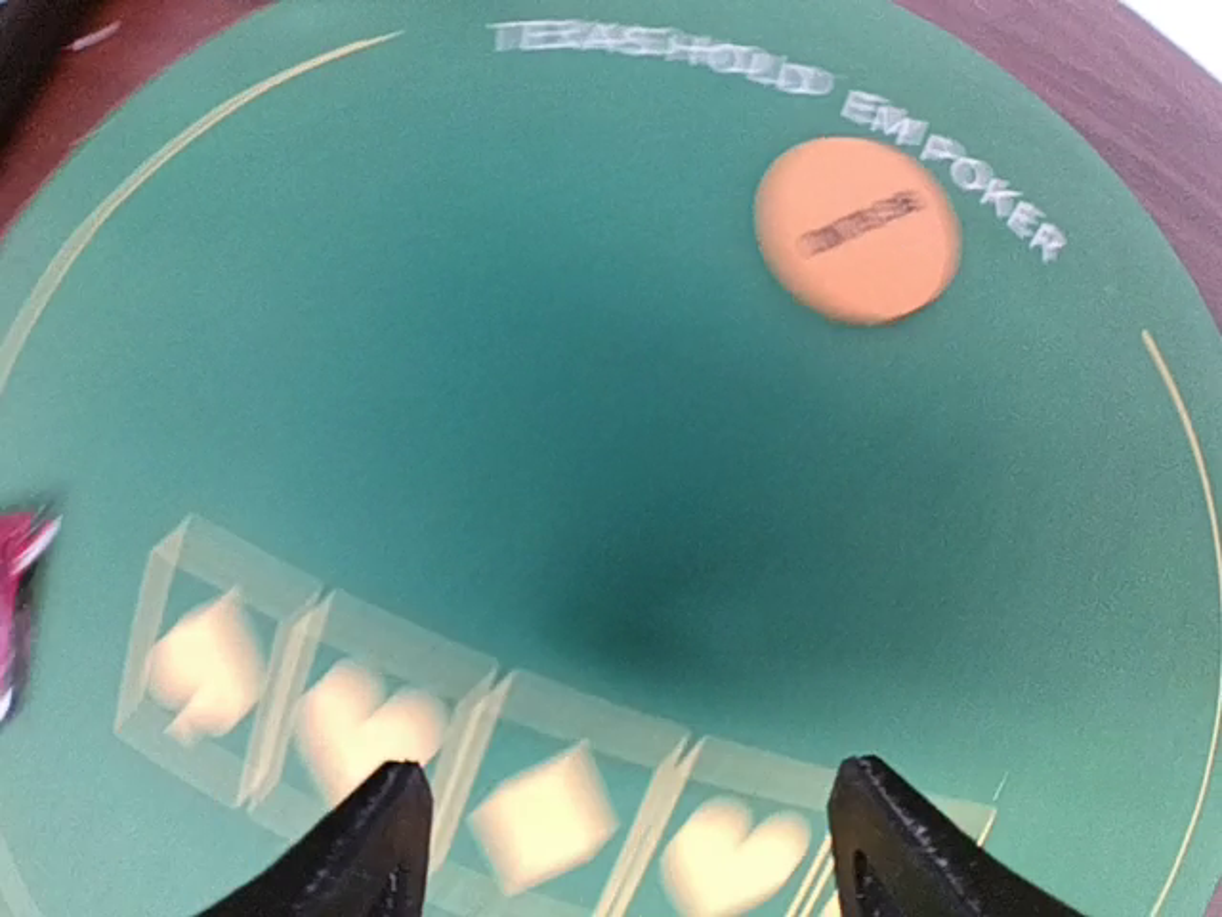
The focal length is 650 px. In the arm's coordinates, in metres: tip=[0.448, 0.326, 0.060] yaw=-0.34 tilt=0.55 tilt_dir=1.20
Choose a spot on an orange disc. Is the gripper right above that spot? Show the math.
Orange disc: pixel (854, 220)
Going straight down, the gripper lands at: (627, 732)
Error right in the picture ≈ 0.057 m
Error up in the picture ≈ 0.117 m
Picture right, in the arm's axes = (cos(yaw), sin(yaw)) = (cos(-0.34), sin(-0.34)) = (0.943, -0.333)
Picture up, in the arm's axes = (-sin(yaw), cos(yaw)) = (0.333, 0.943)
Move = error right × picture right + error up × picture up = 0.057 × (0.943, -0.333) + 0.117 × (0.333, 0.943) = (0.093, 0.091) m
Goal = tip + move = (0.448, 0.326) + (0.093, 0.091) = (0.541, 0.417) m
Distance to move = √(0.093² + 0.091²) = 0.130 m
Lined up (within 0.02 m)? 0.130 ≥ 0.02, so no
